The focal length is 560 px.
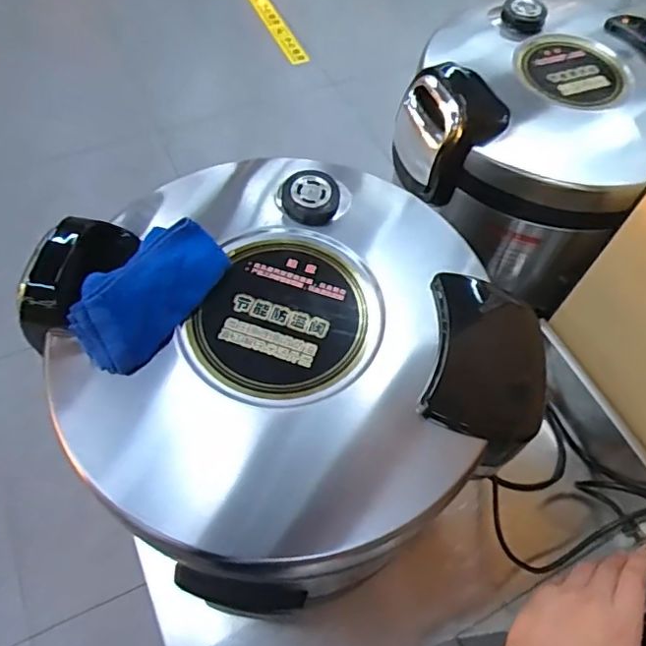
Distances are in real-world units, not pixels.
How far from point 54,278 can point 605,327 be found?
667 mm

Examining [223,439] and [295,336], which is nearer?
[295,336]

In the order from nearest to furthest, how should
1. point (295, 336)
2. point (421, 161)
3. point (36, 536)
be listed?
1. point (295, 336)
2. point (421, 161)
3. point (36, 536)

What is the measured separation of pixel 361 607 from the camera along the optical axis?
0.73m

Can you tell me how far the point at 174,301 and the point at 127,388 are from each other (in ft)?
1.33

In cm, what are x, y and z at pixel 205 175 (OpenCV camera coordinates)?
(-22.1, -27.9, 106.1)

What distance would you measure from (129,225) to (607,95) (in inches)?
28.23

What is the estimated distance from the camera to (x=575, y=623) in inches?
18.63

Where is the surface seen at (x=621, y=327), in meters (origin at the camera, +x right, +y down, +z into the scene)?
(0.386, 0.006, 0.733)

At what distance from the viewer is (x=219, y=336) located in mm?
514

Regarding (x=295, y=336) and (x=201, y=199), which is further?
(x=201, y=199)

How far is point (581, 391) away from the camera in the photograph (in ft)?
2.79

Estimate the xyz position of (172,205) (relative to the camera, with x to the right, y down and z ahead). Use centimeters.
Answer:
(-26.5, -20.6, 99.0)

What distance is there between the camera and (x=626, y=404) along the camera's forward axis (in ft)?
2.54

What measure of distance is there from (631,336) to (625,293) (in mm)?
64

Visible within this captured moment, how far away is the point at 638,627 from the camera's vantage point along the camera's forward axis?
46.6cm

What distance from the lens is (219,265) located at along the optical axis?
1.778 ft

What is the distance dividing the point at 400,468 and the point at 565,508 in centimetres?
25.3

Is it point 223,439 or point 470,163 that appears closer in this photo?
point 470,163

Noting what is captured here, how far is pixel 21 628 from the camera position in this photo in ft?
4.27

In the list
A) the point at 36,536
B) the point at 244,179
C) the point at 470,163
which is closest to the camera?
the point at 470,163

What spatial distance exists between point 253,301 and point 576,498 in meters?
0.60

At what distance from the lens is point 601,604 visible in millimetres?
475
